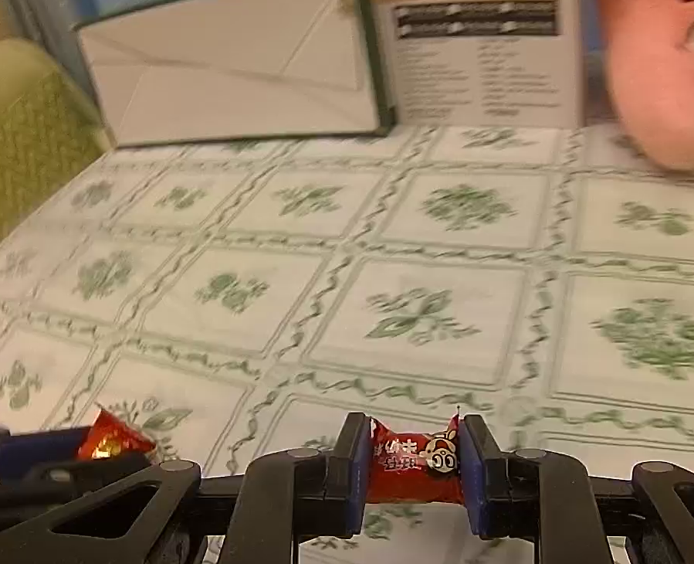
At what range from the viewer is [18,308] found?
1.091 feet

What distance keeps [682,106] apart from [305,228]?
8.80 inches

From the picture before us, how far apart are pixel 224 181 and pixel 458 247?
0.19 meters

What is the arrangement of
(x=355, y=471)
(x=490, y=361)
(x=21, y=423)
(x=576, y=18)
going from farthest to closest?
(x=576, y=18) > (x=21, y=423) > (x=490, y=361) > (x=355, y=471)

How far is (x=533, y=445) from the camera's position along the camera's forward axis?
0.19 metres

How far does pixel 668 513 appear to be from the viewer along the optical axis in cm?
6.7

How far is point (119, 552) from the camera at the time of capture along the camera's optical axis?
64mm

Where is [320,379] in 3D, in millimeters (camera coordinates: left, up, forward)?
(11, -40, 234)

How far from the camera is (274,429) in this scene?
21.9cm

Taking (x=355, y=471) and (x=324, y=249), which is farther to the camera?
(x=324, y=249)

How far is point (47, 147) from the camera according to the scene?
101.6 cm

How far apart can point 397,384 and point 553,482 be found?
14.3cm

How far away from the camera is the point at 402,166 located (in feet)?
1.18

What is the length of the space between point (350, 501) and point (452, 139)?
320mm

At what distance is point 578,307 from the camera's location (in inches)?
9.04

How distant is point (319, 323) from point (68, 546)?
0.20m

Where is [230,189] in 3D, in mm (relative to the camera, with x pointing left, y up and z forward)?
(80, 62, 385)

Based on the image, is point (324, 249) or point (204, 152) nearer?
point (324, 249)

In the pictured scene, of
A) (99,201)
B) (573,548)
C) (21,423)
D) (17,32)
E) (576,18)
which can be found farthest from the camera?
(17,32)

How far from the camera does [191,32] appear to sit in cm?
40.0

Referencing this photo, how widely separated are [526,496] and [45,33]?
146.3 cm

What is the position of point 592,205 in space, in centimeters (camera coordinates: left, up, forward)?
(-12.8, 4.1, 28.3)

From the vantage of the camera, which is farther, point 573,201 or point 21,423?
point 573,201
